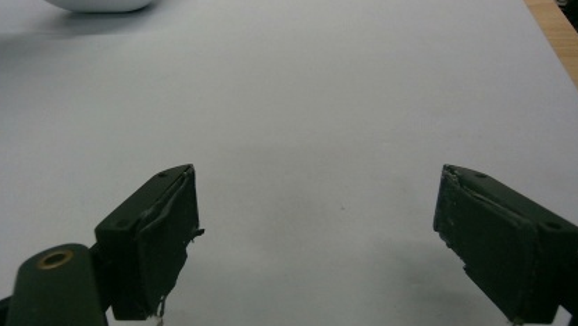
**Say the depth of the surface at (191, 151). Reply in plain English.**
Roughly 172 mm from the viewpoint.

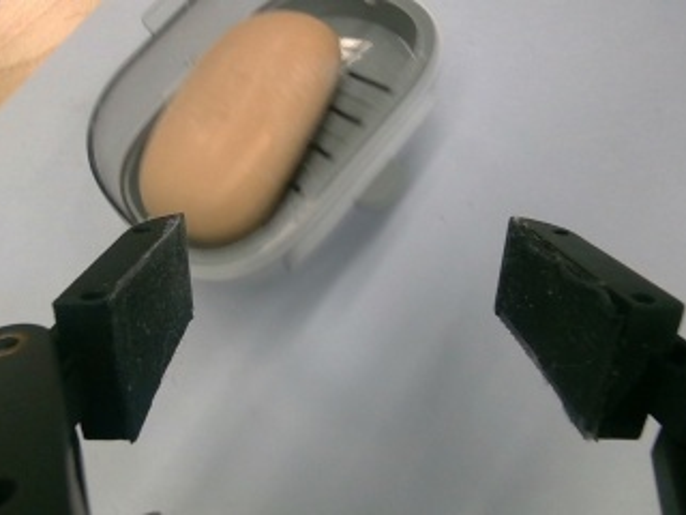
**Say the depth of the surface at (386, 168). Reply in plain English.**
Roughly 209 mm from the viewpoint.

